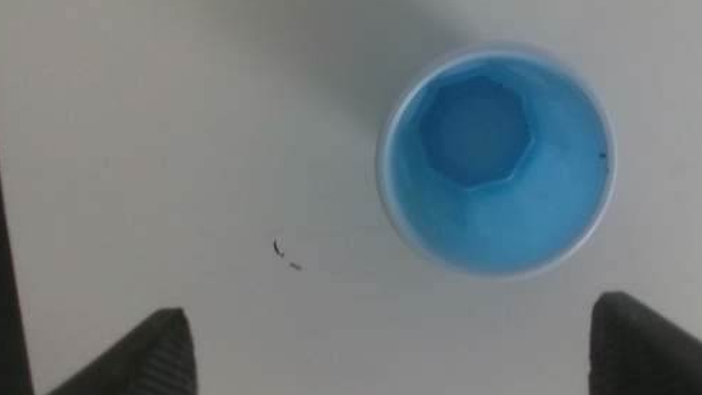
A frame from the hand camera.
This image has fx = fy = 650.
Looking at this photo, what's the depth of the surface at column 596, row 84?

~258 mm

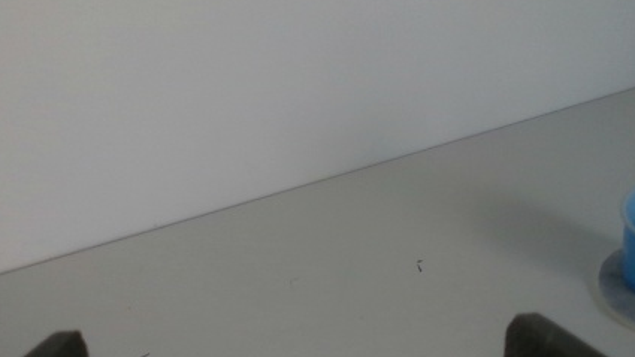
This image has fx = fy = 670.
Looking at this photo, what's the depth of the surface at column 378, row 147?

~699 mm

